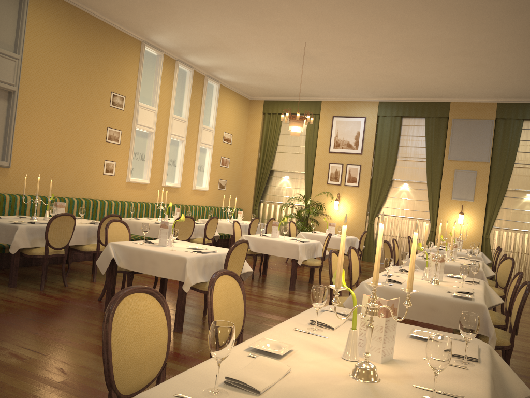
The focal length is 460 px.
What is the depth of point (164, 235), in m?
5.069
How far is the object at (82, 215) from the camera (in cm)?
657.6
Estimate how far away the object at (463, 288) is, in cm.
443.9
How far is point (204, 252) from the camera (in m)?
4.952
